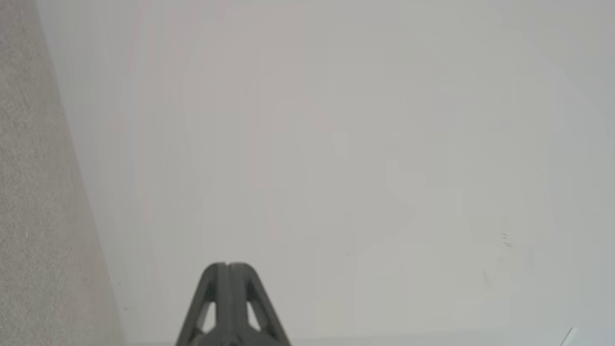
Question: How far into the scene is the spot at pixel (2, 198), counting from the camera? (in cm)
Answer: 20.3 cm

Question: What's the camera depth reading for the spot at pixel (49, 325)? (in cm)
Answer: 24.2 cm

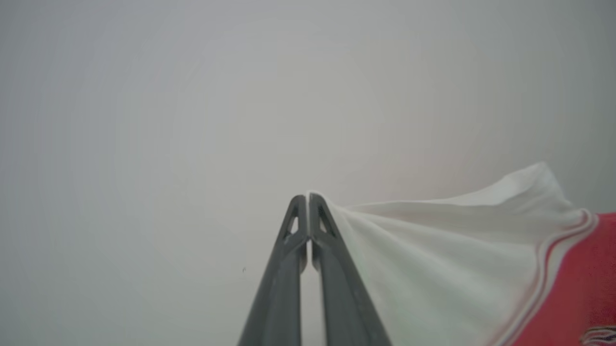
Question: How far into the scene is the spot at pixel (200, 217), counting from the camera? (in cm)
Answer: 36.9 cm

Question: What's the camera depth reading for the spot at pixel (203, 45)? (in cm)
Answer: 37.8 cm

